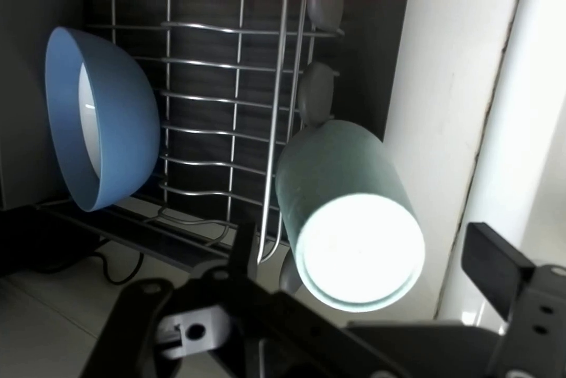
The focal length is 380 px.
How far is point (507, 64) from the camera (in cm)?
28.7
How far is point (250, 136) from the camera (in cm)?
37.1
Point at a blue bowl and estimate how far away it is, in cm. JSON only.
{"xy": [127, 112], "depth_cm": 35.4}
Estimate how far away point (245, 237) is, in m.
0.140
